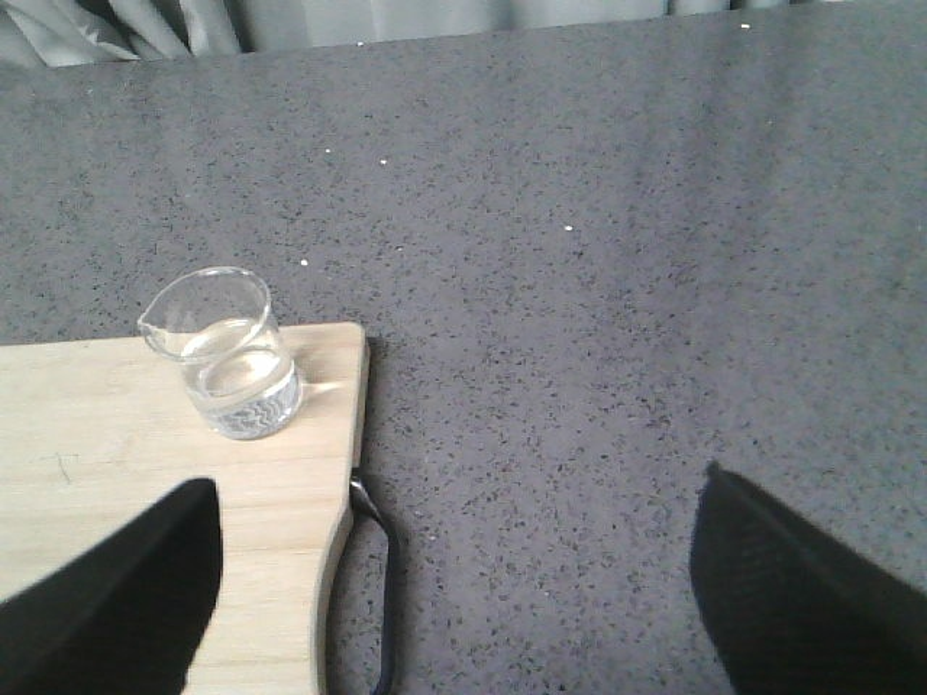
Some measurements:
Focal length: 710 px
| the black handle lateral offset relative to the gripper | left 1.6 inches |
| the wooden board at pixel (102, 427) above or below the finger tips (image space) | above |
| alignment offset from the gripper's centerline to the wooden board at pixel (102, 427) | left 6.3 inches, down 3.2 inches |
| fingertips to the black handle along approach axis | 5.8 inches |
